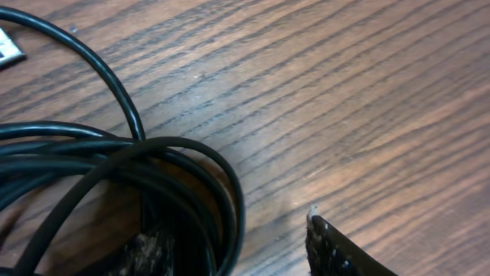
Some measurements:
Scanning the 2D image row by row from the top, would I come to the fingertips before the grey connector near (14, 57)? no
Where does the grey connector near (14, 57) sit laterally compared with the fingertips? 89 millimeters left
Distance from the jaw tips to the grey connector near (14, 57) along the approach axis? 29 millimeters
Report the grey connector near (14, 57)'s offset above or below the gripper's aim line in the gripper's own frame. 58 millimeters up
